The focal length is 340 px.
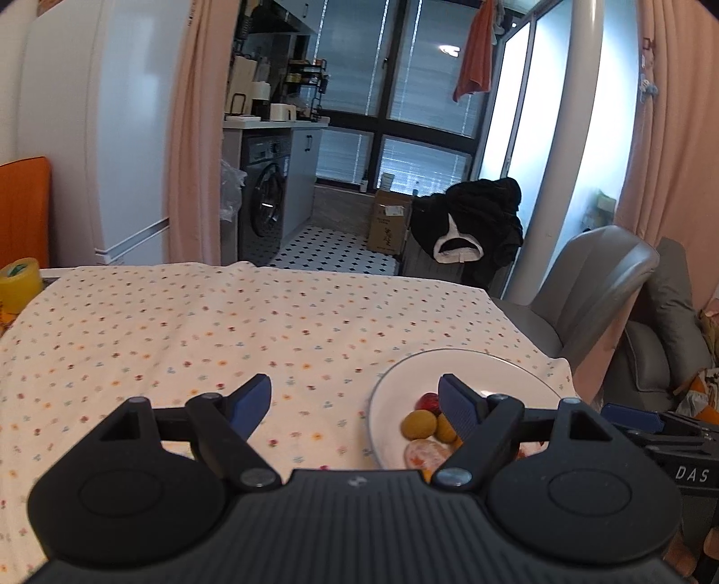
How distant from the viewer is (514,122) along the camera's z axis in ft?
5.032

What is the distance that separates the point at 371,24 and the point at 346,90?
0.661m

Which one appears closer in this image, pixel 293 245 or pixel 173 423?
pixel 173 423

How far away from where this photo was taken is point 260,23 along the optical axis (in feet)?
4.614

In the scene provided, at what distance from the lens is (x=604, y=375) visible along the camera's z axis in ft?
3.426

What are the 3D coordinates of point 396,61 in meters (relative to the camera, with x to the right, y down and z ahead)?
(0.311, -1.913, 2.162)

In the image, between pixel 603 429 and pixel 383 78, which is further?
pixel 383 78

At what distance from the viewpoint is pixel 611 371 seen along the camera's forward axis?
40.84 inches

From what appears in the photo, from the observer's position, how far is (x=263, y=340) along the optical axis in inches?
13.54

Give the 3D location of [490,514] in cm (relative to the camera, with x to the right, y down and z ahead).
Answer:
(2.4, 3.8, 4.7)

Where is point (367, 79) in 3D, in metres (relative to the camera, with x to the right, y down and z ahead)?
(0.087, -1.808, 2.301)

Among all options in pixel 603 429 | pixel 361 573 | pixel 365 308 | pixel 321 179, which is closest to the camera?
pixel 361 573

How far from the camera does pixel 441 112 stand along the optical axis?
2.302 metres

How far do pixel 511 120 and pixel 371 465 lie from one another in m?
2.013

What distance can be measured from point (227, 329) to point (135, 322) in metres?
0.117

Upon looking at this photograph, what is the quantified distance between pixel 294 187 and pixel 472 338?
2.073m

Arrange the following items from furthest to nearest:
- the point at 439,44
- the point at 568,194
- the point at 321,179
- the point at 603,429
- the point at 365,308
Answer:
1. the point at 321,179
2. the point at 439,44
3. the point at 568,194
4. the point at 365,308
5. the point at 603,429

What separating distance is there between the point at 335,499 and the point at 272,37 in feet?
10.046

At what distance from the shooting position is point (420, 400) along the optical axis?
0.287 meters

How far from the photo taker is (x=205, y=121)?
3.160ft

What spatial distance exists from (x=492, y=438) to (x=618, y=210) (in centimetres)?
128.1

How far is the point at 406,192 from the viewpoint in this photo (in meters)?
2.684

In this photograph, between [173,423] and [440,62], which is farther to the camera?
[440,62]
